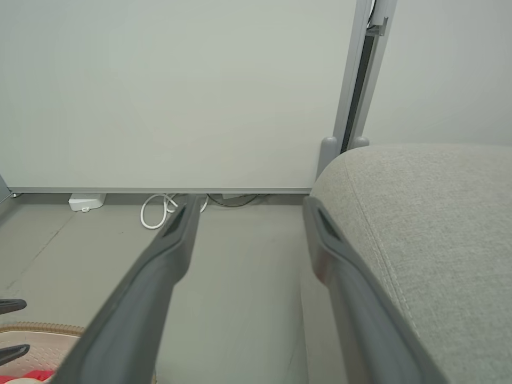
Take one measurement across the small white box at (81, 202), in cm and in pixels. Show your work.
Physical span ≈ 9.8 cm
Opposite edges: (69, 202), (103, 202)
Span in pixels = 103 - 69 = 34 px
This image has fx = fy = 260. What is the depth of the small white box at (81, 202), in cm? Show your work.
Distance = focal length * physical span / span in pixels = 260 * 9.8 / 34 = 74.9 cm
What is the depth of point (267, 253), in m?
0.67
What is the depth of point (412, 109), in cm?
61.4
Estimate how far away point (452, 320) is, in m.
0.17
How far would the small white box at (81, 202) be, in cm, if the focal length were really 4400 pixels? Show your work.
Distance = focal length * physical span / span in pixels = 4400 * 9.8 / 34 = 1268.2 cm
